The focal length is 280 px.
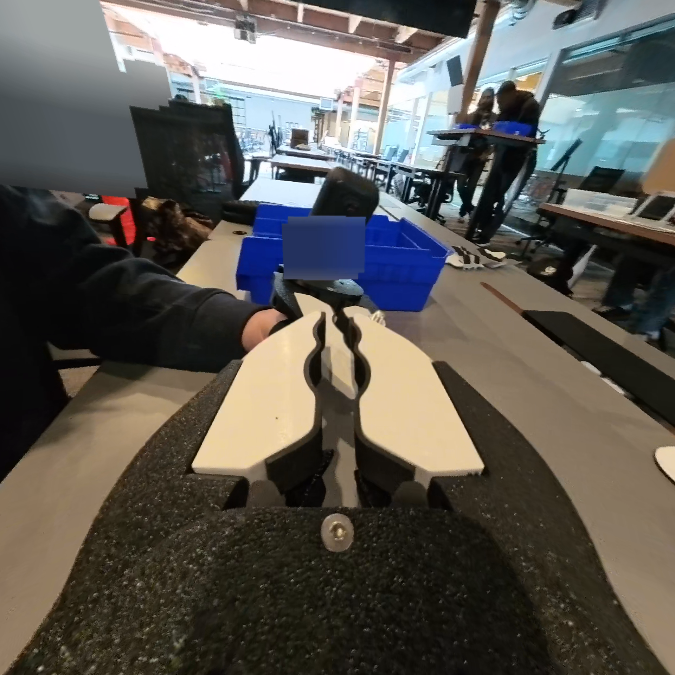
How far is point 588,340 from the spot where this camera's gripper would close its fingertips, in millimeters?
497

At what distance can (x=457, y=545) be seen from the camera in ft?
0.154

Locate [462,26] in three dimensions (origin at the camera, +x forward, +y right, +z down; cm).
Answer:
(391.9, 173.0, -429.8)

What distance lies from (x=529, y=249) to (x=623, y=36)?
2.685 meters

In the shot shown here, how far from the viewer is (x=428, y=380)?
0.283 feet

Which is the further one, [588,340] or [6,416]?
[588,340]

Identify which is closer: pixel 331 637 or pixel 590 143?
pixel 331 637

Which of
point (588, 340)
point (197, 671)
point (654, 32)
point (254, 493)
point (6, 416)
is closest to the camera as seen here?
point (197, 671)

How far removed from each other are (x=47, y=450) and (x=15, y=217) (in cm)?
20.0

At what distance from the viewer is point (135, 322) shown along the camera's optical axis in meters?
0.278

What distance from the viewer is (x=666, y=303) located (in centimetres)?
165.4

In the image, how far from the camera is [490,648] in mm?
37

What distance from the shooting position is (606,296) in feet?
6.403

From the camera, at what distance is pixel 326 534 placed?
4.9cm

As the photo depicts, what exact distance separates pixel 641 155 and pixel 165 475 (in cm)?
531.7

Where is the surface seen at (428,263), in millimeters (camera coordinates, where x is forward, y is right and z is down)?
(397, 127, -104)

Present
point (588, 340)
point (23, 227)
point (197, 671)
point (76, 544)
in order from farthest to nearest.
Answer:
point (588, 340)
point (23, 227)
point (76, 544)
point (197, 671)

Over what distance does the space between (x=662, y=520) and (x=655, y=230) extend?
1759mm

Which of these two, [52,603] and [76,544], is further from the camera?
[76,544]

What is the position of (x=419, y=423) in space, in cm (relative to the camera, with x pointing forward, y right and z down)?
(7.3, 2.1, 2.2)

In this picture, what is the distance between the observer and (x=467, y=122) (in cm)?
317.3

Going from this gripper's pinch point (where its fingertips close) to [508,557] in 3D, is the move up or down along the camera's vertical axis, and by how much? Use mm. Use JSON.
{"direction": "down", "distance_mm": 45}

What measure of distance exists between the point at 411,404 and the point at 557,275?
271.9 cm

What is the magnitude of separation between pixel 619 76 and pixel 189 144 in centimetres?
536.7

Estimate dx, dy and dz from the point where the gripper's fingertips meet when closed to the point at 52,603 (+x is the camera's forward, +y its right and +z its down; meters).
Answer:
(0.000, -0.145, 0.144)

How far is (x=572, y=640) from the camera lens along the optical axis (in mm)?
38

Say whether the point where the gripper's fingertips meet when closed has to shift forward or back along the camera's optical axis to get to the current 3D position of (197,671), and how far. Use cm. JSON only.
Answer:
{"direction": "back", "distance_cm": 10.7}
